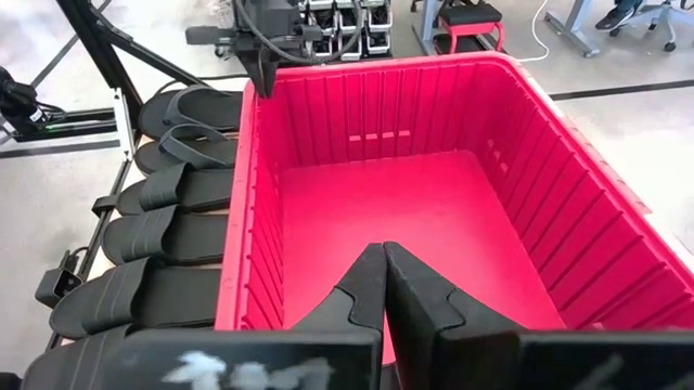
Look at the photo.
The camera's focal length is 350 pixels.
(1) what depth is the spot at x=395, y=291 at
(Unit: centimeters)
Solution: 8.6 centimeters
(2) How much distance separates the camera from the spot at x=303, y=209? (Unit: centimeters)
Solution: 62.0 centimeters
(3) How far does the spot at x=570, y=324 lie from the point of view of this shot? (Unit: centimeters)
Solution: 45.9 centimeters
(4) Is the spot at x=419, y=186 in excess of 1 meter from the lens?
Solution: Nope
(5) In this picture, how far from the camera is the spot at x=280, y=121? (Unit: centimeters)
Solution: 60.3 centimeters
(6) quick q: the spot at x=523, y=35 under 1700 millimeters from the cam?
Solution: Nope
